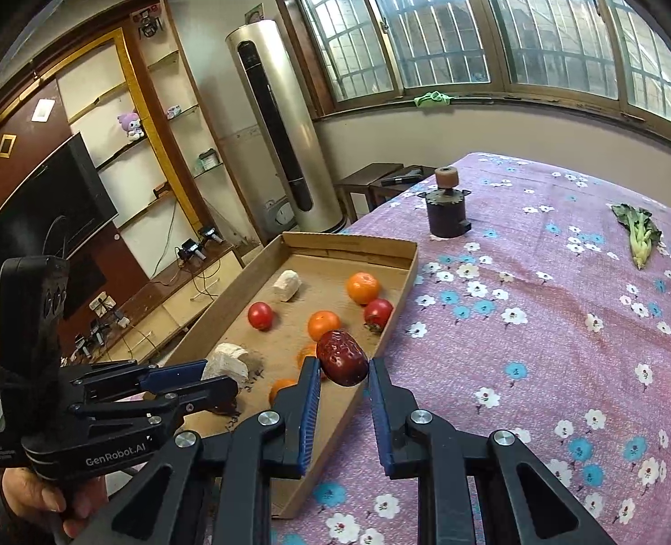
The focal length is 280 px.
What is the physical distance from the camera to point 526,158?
0.98 metres

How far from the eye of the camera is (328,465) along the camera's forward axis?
0.18 m

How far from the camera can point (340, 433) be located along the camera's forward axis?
0.18 m

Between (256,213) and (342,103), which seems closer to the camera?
(342,103)

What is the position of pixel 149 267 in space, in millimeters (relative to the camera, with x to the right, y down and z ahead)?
(-1392, -67, 1752)

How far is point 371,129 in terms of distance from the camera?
1.60 m

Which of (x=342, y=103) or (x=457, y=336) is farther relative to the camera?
(x=342, y=103)

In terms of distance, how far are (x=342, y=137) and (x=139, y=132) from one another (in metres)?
1.44

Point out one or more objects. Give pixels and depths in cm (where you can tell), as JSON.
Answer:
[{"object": "tray", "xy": [348, 243], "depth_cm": 35.5}, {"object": "leafy green vegetable", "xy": [639, 238]}, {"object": "purple flowered cloth", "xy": [538, 344], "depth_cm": 19.6}, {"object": "glossy red date", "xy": [342, 364], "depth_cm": 11.4}]

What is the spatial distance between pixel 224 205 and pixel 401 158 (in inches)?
51.02

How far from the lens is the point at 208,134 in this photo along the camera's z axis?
165.7 centimetres

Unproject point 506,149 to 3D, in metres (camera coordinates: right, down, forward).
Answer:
(0.794, -0.597, 1.038)

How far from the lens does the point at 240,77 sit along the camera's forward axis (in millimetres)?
1504

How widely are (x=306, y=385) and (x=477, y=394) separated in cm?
16.3

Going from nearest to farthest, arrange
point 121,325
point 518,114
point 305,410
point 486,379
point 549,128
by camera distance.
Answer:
point 305,410, point 486,379, point 549,128, point 518,114, point 121,325

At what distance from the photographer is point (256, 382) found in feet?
0.82

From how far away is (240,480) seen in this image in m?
0.05

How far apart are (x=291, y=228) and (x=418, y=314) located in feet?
7.36
